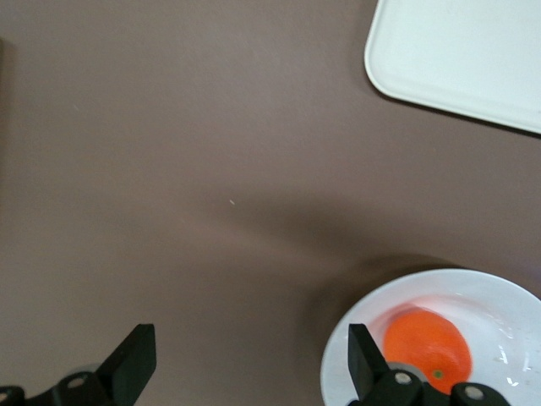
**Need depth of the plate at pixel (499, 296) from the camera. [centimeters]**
About 29 cm.

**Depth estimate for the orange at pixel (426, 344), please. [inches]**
I'd estimate 11 in.

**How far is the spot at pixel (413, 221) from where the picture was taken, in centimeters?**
Depth: 31 cm.

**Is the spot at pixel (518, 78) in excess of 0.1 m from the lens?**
Yes.

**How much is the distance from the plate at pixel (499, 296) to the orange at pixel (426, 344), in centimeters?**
It comes to 8 cm.

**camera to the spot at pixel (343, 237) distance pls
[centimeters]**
It's roughly 32 cm from the lens.

